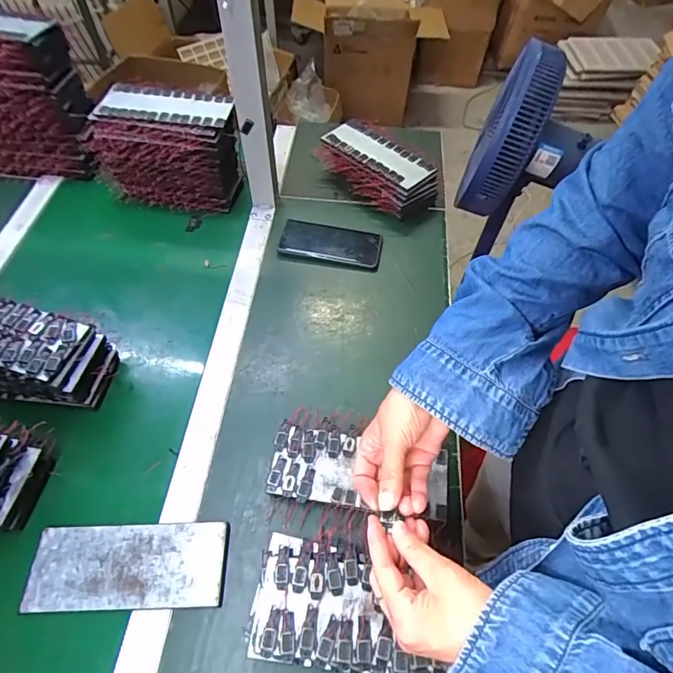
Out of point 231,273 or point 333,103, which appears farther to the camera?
point 333,103

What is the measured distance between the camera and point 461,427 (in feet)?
1.243

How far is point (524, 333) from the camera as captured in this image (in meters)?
0.386

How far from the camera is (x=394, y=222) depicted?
0.758 meters

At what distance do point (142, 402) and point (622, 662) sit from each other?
0.540 m

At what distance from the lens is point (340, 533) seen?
1.605 feet

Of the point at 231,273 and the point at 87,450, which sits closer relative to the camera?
the point at 87,450

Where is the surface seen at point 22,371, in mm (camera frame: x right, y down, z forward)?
(-351, 39, 501)

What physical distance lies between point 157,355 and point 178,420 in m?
0.105

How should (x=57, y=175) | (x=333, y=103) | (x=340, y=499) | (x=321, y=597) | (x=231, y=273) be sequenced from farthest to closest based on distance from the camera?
(x=333, y=103), (x=57, y=175), (x=231, y=273), (x=340, y=499), (x=321, y=597)

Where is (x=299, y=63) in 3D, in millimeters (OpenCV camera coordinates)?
(-156, -1141, 1871)

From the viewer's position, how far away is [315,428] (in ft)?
1.790

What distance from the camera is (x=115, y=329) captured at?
61.4cm

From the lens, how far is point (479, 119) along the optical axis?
7.173 feet

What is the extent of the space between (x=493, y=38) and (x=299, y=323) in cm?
231.4

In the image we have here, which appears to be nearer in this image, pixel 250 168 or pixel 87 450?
pixel 87 450

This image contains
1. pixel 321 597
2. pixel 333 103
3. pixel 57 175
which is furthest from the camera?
pixel 333 103

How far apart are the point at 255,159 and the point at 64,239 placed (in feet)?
1.115

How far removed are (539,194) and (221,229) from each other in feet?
2.093

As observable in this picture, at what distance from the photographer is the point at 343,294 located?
0.677 meters

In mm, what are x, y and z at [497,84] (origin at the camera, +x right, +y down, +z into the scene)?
(878, -1373, 2437)

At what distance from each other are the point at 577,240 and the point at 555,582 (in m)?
0.266

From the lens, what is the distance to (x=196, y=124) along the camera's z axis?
67.5 centimetres
